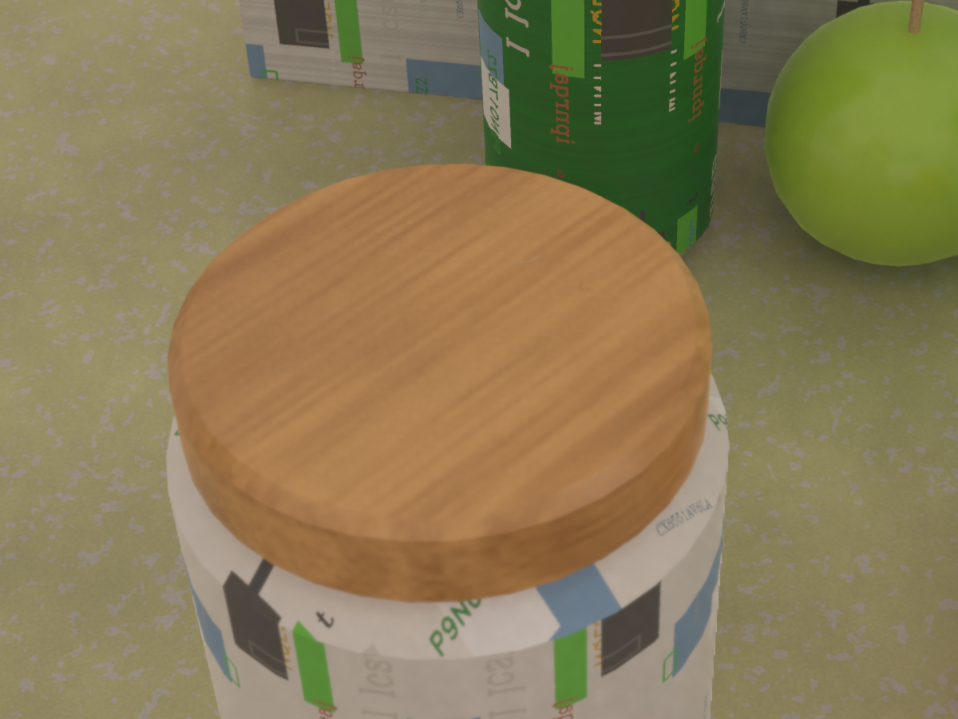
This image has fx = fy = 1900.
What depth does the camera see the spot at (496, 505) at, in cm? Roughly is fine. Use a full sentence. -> Measured from the camera, the spot at (496, 505) is 22 cm away.
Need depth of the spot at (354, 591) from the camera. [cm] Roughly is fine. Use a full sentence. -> Along the camera's viewing axis, the spot at (354, 591) is 22 cm out.
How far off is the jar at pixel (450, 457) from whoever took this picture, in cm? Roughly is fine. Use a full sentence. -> The jar at pixel (450, 457) lies at roughly 22 cm from the camera.
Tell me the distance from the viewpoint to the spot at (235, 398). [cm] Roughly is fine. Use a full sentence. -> Seen from the camera, the spot at (235, 398) lies at a depth of 23 cm.
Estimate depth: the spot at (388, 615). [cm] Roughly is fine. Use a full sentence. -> From the lens, the spot at (388, 615) is about 23 cm away.
